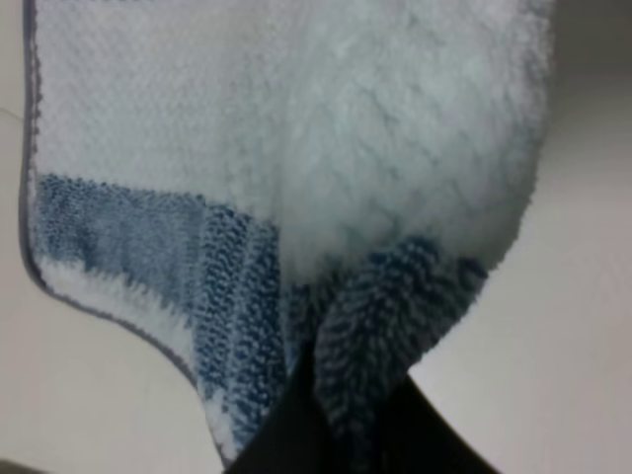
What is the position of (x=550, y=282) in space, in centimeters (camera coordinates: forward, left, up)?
(25.2, -9.6, -1.8)

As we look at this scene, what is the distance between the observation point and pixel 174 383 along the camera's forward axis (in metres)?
0.309

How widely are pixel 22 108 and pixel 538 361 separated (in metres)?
0.275

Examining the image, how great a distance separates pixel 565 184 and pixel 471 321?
69mm

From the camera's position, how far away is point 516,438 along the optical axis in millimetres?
265

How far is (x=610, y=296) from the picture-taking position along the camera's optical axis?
249 mm

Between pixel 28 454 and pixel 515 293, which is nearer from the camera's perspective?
pixel 515 293

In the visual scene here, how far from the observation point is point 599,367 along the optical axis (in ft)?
0.827

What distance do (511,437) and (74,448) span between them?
0.761 feet

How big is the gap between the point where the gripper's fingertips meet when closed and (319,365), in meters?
0.025

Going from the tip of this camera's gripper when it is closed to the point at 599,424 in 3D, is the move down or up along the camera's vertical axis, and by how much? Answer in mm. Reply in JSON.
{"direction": "down", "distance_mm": 47}

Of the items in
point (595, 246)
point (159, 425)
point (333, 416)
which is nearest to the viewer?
point (333, 416)

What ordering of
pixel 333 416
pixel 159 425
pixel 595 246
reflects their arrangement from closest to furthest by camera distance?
pixel 333 416 < pixel 595 246 < pixel 159 425

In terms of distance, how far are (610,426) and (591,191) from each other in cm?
9.9

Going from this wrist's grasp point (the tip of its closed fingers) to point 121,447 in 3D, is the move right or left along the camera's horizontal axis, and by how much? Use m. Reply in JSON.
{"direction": "left", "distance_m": 0.111}

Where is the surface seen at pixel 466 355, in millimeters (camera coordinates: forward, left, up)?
(265, -64, -50)

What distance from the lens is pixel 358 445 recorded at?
9.4 centimetres

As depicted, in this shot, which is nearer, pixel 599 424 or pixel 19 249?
pixel 599 424

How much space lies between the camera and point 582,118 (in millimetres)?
244

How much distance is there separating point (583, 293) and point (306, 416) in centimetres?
19.2

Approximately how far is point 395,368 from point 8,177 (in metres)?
0.283

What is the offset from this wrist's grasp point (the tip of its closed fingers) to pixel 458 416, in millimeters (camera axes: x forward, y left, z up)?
(147, -58, -49)

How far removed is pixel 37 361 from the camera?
1.088ft

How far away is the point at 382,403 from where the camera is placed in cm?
9.5

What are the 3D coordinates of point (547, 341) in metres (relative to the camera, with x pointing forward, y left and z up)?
(0.255, -0.095, -0.042)

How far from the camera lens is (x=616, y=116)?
241mm

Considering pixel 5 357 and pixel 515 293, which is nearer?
pixel 515 293
